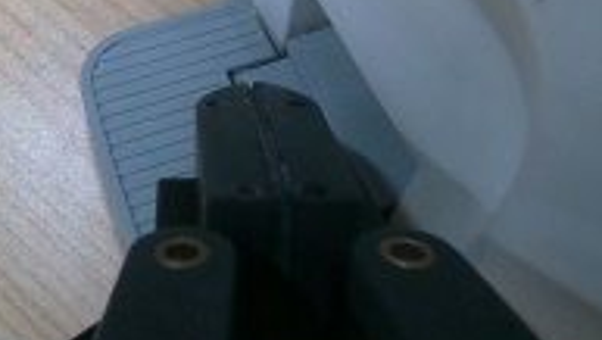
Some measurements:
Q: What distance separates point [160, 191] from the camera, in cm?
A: 9.0
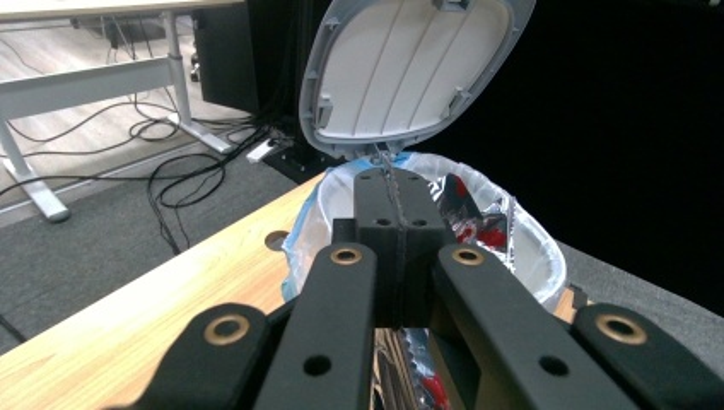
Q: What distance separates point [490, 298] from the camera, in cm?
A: 6.5
